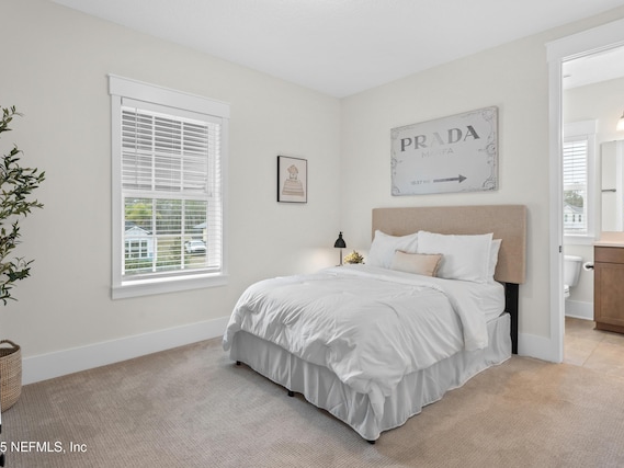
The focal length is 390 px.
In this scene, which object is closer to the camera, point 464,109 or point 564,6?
point 564,6

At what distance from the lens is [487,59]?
3.52 m

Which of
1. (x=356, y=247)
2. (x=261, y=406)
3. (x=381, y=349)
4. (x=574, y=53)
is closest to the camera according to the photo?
(x=381, y=349)

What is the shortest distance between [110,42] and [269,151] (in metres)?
1.71

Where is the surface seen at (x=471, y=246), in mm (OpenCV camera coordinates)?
(1352, 102, 3252)

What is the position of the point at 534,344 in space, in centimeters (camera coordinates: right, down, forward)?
(189, 94, 324)

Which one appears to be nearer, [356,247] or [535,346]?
[535,346]

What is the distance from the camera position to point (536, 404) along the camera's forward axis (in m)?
2.38

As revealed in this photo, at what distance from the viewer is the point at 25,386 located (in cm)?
272

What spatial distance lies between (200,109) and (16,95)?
137 cm

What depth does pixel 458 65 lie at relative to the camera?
3717 millimetres

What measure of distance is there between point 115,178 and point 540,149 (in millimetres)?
3511

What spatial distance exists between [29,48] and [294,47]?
6.66ft

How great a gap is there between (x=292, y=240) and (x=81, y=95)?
2.42m

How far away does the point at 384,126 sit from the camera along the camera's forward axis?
442cm

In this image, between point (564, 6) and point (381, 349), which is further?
point (564, 6)

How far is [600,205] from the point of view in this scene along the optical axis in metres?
4.22

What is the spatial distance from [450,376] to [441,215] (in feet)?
5.56

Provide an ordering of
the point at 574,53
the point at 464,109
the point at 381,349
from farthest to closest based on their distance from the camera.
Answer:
the point at 464,109 → the point at 574,53 → the point at 381,349

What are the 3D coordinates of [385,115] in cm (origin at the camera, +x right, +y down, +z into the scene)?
(84, -136, 440)

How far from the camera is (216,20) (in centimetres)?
305

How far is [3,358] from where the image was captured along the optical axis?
2.33 metres

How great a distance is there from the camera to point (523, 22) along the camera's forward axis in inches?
120
